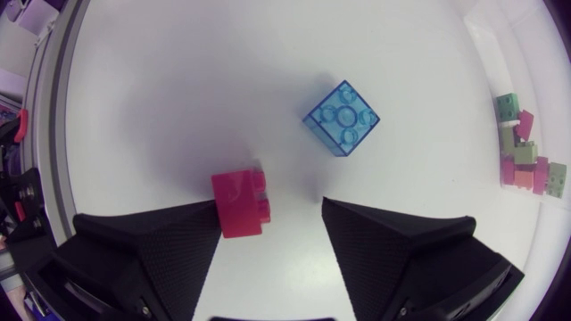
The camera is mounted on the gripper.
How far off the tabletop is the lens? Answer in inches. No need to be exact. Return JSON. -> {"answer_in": 5}
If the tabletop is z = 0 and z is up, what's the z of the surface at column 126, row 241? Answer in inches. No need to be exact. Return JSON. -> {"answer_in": 3}
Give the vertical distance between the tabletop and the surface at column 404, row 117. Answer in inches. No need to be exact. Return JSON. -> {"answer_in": 0}
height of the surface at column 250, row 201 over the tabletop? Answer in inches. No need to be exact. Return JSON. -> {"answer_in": 1}
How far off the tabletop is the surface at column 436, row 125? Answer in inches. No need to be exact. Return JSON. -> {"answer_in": 0}
